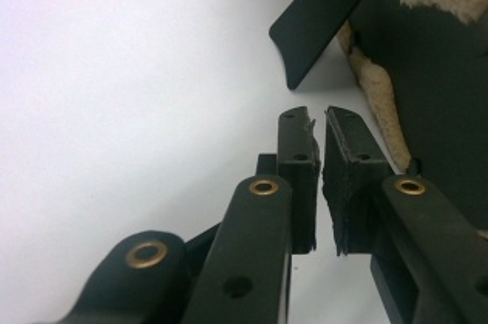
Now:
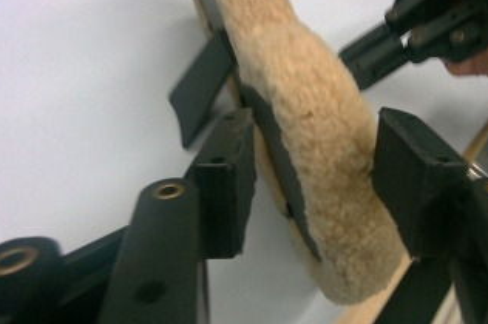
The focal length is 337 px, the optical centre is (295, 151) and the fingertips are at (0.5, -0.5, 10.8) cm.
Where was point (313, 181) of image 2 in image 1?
out of view
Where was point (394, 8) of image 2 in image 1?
out of view
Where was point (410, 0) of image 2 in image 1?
out of view
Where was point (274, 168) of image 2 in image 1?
[398, 118]
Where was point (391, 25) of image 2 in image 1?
out of view
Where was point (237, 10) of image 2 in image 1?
out of view
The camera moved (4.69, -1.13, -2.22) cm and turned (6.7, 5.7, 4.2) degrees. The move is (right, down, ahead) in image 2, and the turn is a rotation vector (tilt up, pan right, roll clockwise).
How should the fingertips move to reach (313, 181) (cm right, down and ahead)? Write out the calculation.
Same point in image 1: out of view, so can't triangulate
Depth by eye ≈ 10.4 cm
Right of the camera = (x − centre x) × depth ÷ focal length = (313 − 295) × 10.4 ÷ 337 = 0.6 cm
Down from the camera = (y − centre y) × depth ÷ focal length = (181 − 151) × 10.4 ÷ 337 = 0.9 cm
Offset = (right, down, depth) − fingertips = (0.6, 0.9, 10.4) − (0.5, -0.5, 10.8) = (0.1, 1.4, -0.4) cm
Would the fingertips close on that exact spot? maybe
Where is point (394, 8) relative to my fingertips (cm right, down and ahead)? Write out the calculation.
Same point in image 1: out of view, so can't triangulate
Depth by eye ≈ 22.4 cm
Right of the camera ≈ 6.7 cm
Down from the camera ≈ -9.6 cm
Offset = (right, down, depth) − fingertips = (6.7, -9.6, 22.4) − (0.5, -0.5, 10.8) = (6.2, -9.1, 11.6) cm
Would the fingertips close on that exact spot? no
